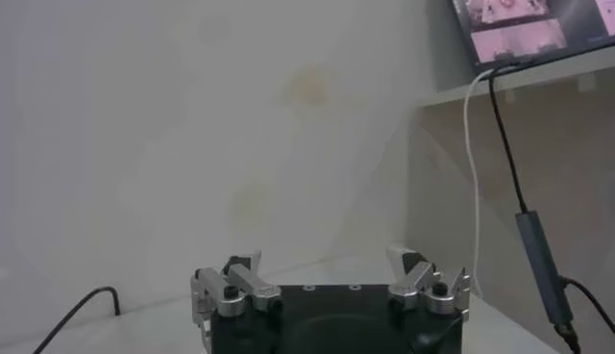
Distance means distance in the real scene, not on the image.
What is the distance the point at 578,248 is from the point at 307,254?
0.62 m

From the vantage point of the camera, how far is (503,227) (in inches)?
26.64

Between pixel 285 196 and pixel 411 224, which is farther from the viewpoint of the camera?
pixel 411 224

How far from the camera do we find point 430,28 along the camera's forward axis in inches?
24.75

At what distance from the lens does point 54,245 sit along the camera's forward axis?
522mm

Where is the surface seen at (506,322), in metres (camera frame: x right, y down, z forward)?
(0.217, 0.154, 0.346)

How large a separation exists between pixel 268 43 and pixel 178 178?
0.937 ft

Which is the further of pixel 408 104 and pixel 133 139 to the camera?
pixel 408 104

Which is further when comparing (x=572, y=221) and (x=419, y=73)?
(x=572, y=221)

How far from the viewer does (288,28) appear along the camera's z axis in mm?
568

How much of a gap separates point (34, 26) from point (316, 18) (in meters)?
0.46

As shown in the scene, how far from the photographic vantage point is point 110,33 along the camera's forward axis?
50.9cm

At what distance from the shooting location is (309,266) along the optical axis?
0.59 m

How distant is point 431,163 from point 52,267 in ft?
2.35

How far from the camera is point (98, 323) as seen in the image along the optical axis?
20.78 inches

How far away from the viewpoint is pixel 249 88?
561mm

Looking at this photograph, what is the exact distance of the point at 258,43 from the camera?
0.56 m

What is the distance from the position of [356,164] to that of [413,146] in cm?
12.8

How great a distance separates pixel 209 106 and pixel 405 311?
496 mm

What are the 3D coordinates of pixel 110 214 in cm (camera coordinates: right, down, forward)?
(-34.0, 5.4, 53.4)

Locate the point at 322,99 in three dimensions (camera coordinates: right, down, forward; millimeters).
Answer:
(23, -156, 591)
